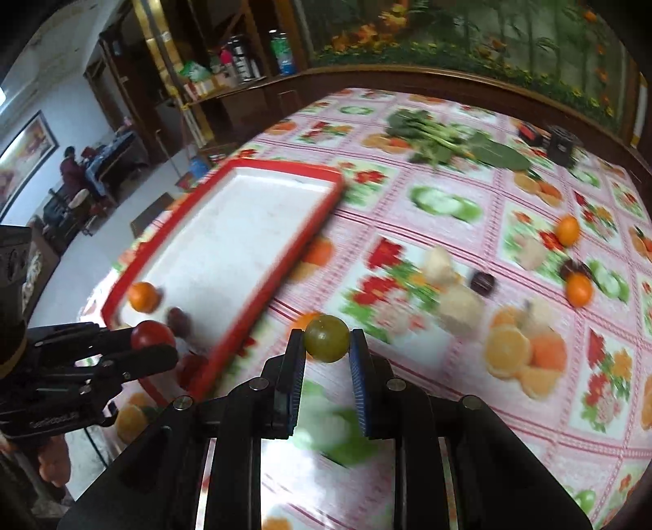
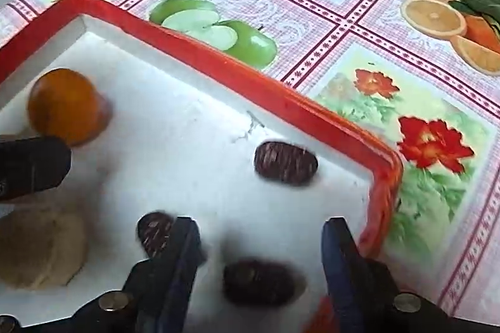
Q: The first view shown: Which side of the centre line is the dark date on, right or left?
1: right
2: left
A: 1
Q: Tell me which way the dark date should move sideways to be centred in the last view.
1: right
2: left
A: 1
